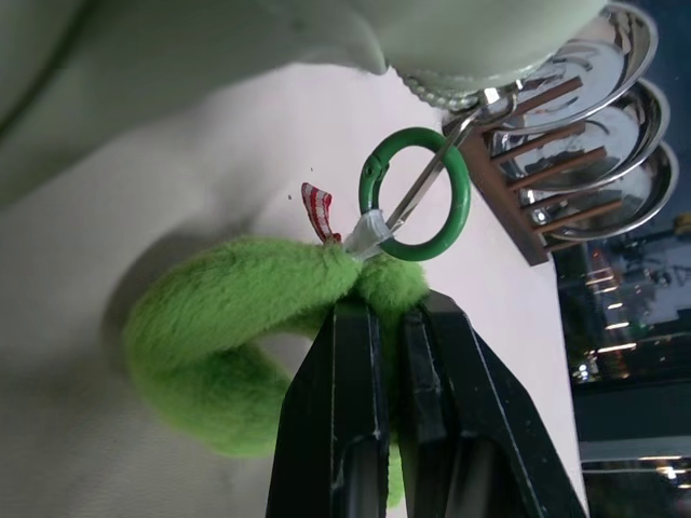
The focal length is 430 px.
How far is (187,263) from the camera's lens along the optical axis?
0.081 meters

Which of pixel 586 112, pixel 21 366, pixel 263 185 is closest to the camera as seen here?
pixel 21 366

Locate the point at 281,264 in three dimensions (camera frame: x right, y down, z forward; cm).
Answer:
(-1.1, 0.1, 8.1)

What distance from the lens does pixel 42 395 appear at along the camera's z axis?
2.94 inches

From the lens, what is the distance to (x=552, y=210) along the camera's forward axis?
1.440 ft

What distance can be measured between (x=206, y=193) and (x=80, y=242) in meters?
0.040

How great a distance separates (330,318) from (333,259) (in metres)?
0.013

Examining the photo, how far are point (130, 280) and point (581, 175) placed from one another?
1.459ft

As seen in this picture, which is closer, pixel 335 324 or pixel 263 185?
pixel 335 324

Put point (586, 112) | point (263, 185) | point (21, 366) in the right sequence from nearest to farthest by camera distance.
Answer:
point (21, 366) → point (263, 185) → point (586, 112)

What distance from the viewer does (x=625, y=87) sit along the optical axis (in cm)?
35.6

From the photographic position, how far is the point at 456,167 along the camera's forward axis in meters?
0.083

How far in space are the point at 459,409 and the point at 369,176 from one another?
0.050 meters

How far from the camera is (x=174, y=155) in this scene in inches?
4.40

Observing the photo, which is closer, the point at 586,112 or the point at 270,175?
the point at 270,175

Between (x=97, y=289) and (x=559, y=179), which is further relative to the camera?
(x=559, y=179)

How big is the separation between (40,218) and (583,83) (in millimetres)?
410

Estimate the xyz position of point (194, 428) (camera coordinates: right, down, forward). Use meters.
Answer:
(-0.029, 0.034, 0.085)

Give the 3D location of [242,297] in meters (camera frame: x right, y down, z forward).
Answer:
(-0.018, 0.007, 0.079)

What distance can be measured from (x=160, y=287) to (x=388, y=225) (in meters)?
0.046

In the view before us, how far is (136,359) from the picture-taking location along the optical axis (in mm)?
79

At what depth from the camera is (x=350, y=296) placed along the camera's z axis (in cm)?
8.4

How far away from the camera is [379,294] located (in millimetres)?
82
